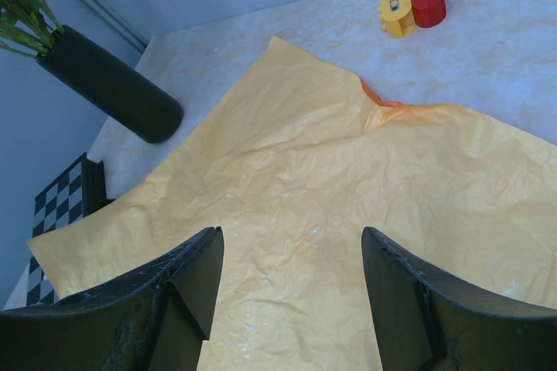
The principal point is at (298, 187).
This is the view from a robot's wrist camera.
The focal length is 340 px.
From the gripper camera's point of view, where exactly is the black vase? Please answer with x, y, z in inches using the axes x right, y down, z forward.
(-12.7, -7.2, 19.0)
